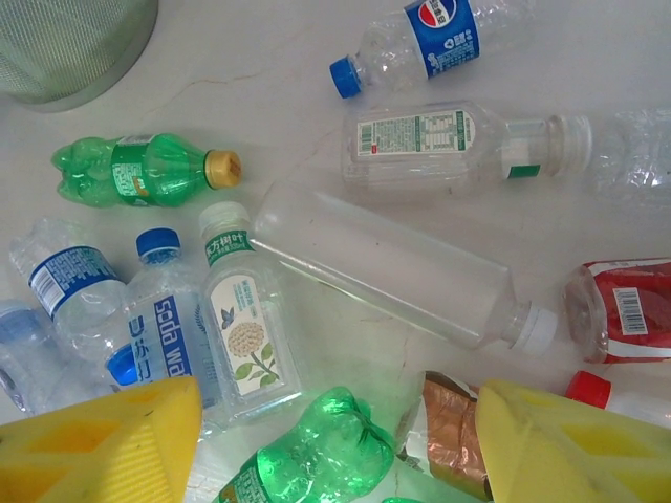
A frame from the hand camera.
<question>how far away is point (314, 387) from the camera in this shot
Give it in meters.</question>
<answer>0.301</answer>
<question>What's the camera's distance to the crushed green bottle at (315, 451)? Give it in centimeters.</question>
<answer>24.1</answer>
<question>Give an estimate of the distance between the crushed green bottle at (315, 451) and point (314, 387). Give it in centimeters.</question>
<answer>6.3</answer>
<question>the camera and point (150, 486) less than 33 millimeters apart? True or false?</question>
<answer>False</answer>
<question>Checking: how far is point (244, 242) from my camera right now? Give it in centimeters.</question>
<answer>30.6</answer>
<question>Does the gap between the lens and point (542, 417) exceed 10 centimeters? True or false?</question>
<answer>False</answer>
